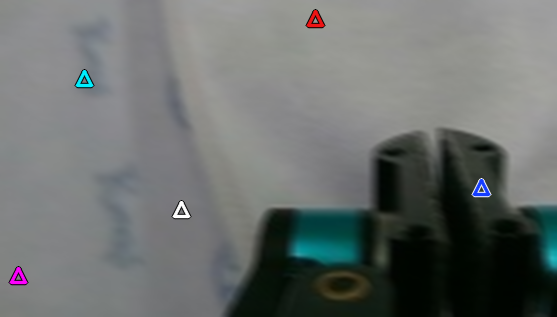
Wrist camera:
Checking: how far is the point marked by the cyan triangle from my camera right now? approx. 0.174 m
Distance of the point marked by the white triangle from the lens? approx. 0.147 m
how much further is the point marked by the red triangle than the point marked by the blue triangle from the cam approx. 0.085 m
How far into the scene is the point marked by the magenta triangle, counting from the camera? approx. 0.146 m
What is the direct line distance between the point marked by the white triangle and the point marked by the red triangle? approx. 0.064 m
